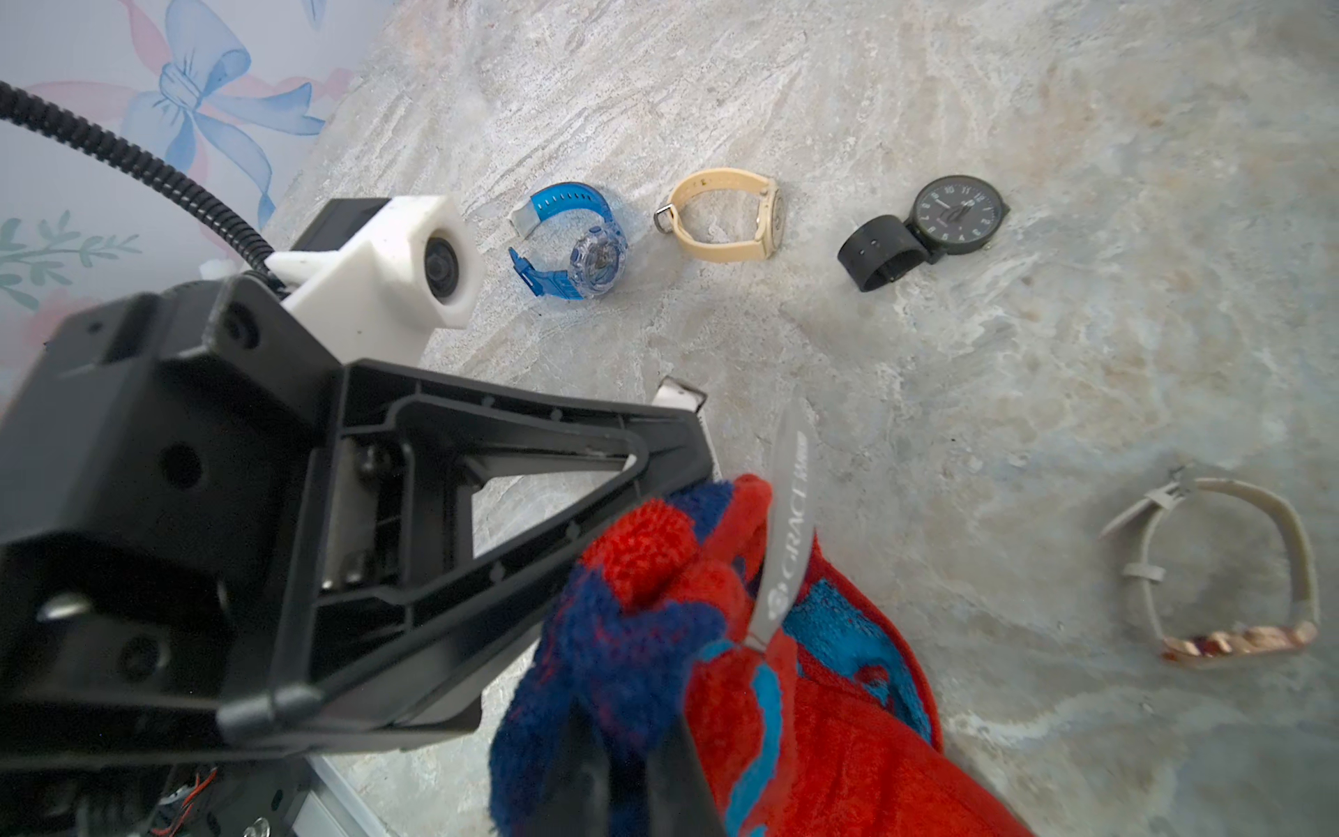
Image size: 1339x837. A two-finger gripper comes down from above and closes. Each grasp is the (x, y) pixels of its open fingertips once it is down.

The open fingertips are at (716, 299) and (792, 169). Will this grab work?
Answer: Yes

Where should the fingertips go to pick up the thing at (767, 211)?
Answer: [[691, 276], [752, 169]]

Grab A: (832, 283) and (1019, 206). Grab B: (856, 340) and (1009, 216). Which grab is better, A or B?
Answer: A

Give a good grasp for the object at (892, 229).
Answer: [[882, 189], [925, 304]]

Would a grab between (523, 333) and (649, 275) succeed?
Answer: No

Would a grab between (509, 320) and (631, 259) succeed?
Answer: No

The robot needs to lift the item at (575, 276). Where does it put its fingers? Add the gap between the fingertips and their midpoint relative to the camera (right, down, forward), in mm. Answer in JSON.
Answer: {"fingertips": [[514, 287], [624, 203]], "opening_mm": 90, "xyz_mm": [-48, -107, 312]}

